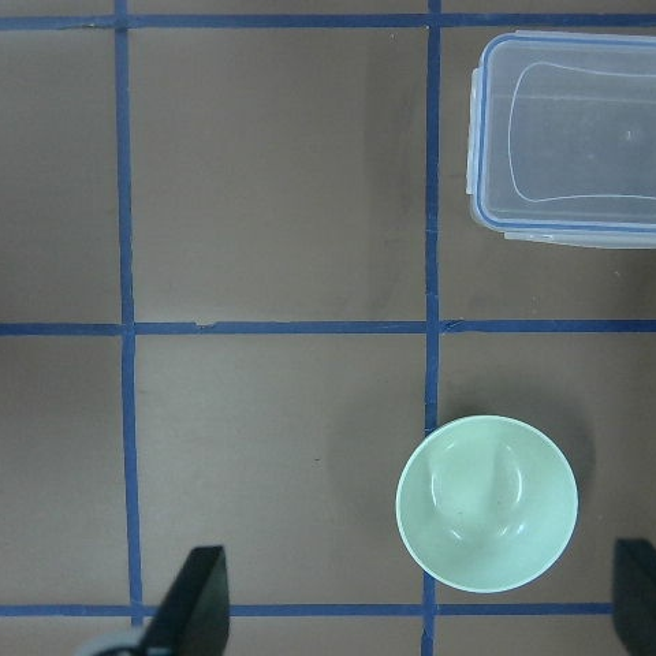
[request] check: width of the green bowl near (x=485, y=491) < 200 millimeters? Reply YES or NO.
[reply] YES
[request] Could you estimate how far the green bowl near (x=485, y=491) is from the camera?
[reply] ~20.6 inches
